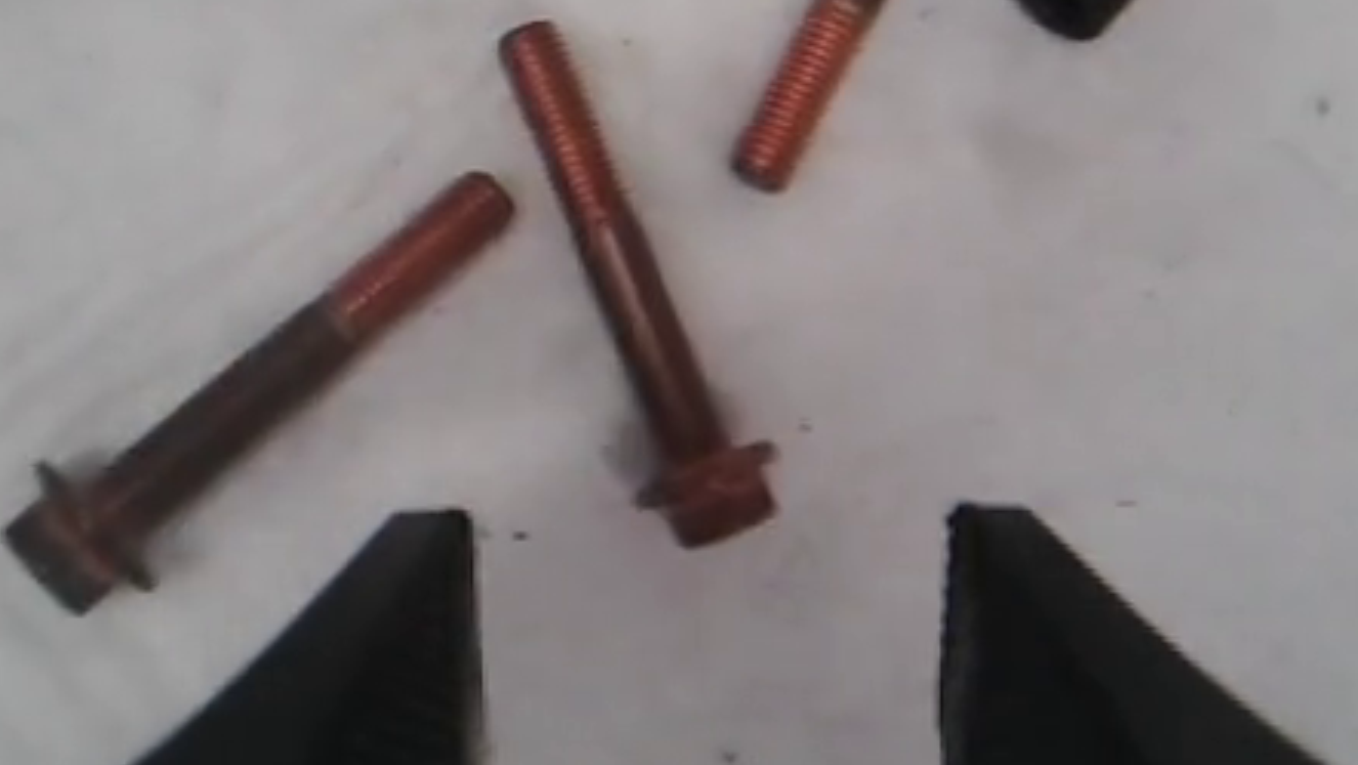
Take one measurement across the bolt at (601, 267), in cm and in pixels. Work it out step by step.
True size ~ 6.7 cm
Edges: (516, 102), (738, 533)
Apparent size = sqrt((738 - 516)**2 + (533 - 102)**2) = 485 px
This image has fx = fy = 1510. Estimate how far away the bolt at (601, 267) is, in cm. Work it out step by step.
Distance from the camera = focal length * true size / apparent size = 1510 * 6.7 / 485 = 20.9 cm
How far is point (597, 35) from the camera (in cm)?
21.8
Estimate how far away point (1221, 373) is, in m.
0.24
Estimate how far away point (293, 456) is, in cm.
20.1
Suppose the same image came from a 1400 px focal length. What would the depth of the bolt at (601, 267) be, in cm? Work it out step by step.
Distance from the camera = focal length * true size / apparent size = 1400 * 6.7 / 485 = 19.3 cm
